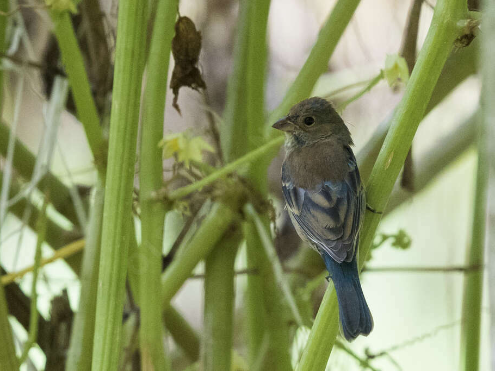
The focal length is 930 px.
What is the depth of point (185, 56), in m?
0.464
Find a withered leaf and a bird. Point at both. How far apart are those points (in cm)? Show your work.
Withered leaf: pixel (186, 58), depth ≈ 46.4 cm
Bird: pixel (326, 200), depth ≈ 49.7 cm
Difference across the image ≈ 10.3 cm
Depth difference = 49.7 − 46.4 = 3.3 cm
Straight-line distance = √(difference across the image² + depth difference²) = √(10.3² + 3.3²) = 10.8 cm
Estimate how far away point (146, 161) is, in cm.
44.3
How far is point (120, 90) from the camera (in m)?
0.383
